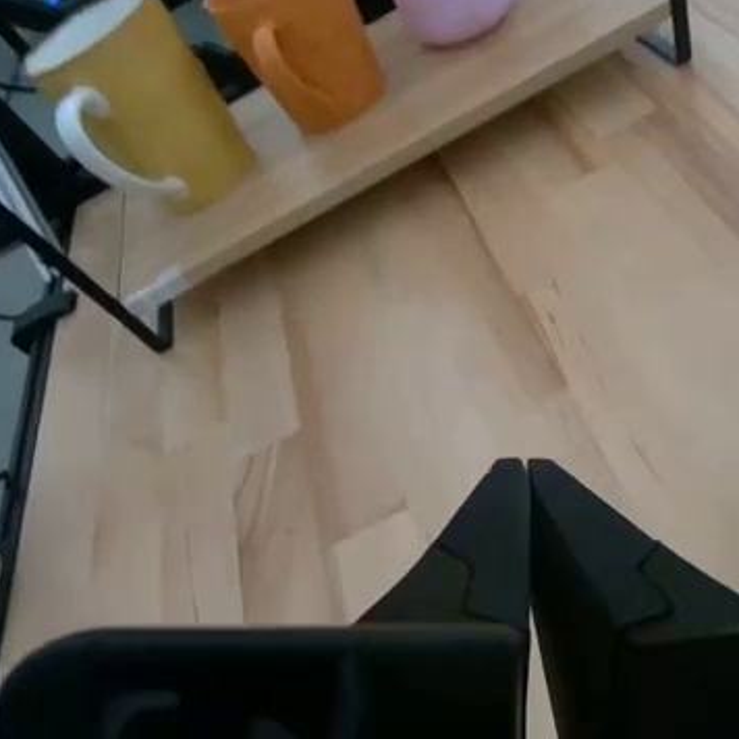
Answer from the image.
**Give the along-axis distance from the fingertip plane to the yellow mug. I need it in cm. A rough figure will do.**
34 centimeters

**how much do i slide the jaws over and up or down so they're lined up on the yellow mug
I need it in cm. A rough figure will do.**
21 centimeters left / 7 centimeters up

